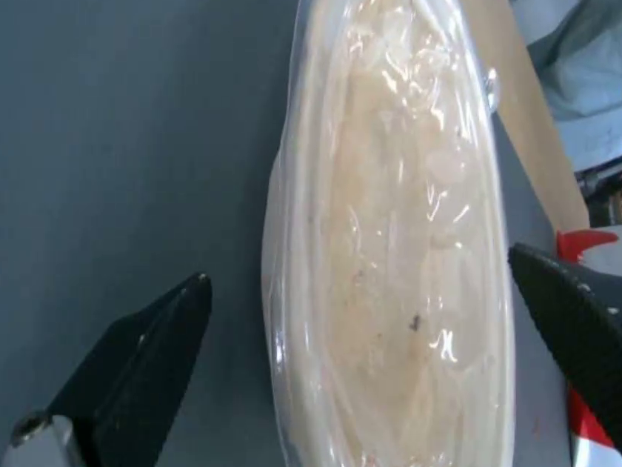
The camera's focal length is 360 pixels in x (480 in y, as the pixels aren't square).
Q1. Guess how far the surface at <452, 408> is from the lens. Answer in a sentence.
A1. In this image, the depth of the surface at <452, 408> is roughly 15.6 cm.

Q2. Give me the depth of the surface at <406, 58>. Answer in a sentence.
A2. Along the camera's viewing axis, the surface at <406, 58> is 17.8 cm out.

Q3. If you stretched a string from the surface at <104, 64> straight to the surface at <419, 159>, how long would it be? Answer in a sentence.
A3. The actual distance between the surface at <104, 64> and the surface at <419, 159> is close to 13.5 cm.

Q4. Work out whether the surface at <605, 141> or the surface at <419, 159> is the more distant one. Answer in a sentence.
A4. Looking at the surface at <605, 141> and the surface at <419, 159>, the one further back is the surface at <605, 141>.

